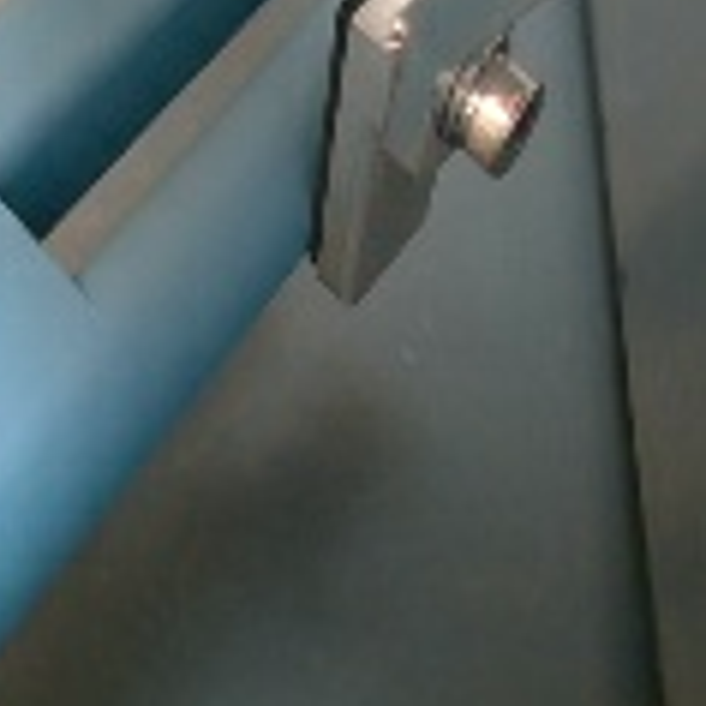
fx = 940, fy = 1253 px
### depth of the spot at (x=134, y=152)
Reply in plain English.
From the lens, the spot at (x=134, y=152) is about 0.214m away.

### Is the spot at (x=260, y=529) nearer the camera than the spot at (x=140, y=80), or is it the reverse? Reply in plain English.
Of the spot at (x=260, y=529) and the spot at (x=140, y=80), the one in front from the camera's view is the spot at (x=140, y=80).

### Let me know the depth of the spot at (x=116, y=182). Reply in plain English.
The camera's distance to the spot at (x=116, y=182) comes out to 0.210m.

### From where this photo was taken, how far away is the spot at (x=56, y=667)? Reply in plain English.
The scene depth at the spot at (x=56, y=667) is 0.166m.

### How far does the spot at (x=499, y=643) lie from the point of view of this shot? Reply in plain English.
The spot at (x=499, y=643) sits 0.184m from the camera.

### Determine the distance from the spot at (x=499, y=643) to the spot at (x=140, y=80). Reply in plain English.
The segment joining the spot at (x=499, y=643) and the spot at (x=140, y=80) has a length of 0.102m.

